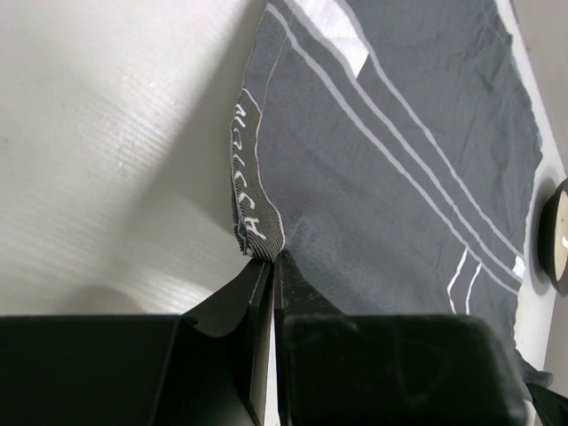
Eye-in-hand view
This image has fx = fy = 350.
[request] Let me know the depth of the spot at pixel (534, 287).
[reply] ~613 millimetres
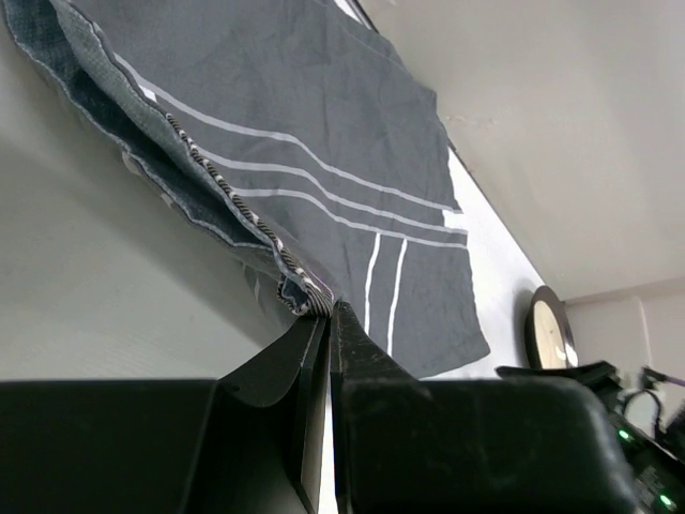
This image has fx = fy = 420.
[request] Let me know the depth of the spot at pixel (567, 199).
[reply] ~732 millimetres
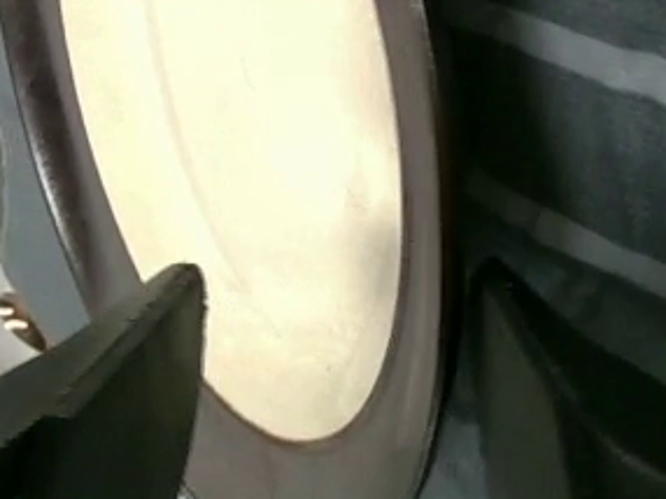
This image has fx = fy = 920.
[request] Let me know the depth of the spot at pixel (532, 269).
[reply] ~148 millimetres
